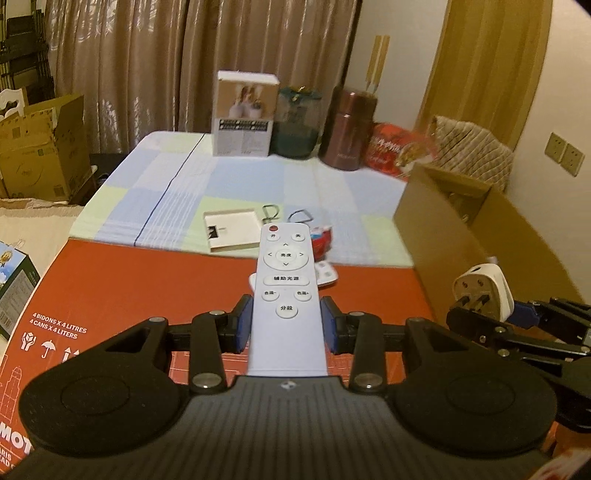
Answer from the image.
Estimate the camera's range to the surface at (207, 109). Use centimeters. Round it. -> 136
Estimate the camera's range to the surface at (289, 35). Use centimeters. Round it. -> 115
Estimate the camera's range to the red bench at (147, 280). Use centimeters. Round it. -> 32
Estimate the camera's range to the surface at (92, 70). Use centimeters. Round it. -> 108
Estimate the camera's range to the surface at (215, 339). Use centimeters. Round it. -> 8
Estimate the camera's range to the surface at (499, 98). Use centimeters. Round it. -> 64
